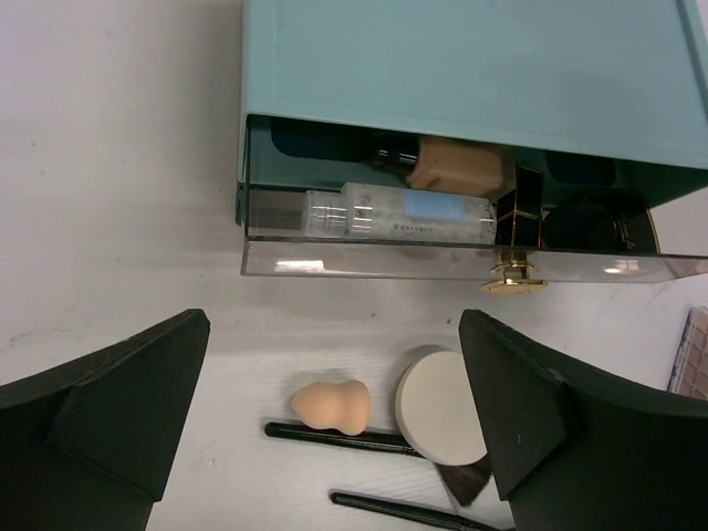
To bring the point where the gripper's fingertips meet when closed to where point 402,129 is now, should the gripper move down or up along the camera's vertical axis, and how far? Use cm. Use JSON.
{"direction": "up", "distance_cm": 8.9}

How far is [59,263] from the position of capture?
308 mm

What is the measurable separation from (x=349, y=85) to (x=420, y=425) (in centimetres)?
24.5

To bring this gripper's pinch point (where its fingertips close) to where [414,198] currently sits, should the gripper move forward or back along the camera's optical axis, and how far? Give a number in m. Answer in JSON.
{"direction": "forward", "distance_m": 0.104}

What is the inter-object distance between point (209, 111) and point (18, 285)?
197 millimetres

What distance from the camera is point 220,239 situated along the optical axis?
0.345m

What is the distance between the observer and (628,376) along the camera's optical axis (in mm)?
423

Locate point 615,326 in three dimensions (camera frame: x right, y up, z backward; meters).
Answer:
(0.261, -0.056, -0.433)

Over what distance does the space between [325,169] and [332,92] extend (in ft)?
0.247

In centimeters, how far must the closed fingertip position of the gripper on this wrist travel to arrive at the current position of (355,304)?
21.3

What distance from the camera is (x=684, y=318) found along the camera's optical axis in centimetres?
46.3

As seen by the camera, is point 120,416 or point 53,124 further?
point 53,124

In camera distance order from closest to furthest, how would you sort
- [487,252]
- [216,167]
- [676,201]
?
[487,252] < [216,167] < [676,201]

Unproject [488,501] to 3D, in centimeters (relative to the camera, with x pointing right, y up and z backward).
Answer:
(10.8, -18.9, -35.3)

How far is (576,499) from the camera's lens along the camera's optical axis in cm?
7.7

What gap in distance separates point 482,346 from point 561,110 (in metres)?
0.200

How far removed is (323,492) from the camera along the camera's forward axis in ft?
1.050

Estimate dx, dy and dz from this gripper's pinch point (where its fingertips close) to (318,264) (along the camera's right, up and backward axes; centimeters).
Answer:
(-1.5, 2.0, -8.4)

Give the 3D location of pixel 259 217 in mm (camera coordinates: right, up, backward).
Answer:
(-61, 34, -273)

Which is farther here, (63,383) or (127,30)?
(127,30)

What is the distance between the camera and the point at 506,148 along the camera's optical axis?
0.293 m

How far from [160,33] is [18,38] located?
0.345ft

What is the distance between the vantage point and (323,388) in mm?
314

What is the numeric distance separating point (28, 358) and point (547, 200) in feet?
1.276

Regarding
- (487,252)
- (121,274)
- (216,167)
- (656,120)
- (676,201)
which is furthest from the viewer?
(676,201)

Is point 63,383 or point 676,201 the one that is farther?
point 676,201

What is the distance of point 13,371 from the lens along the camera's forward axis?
0.285 metres
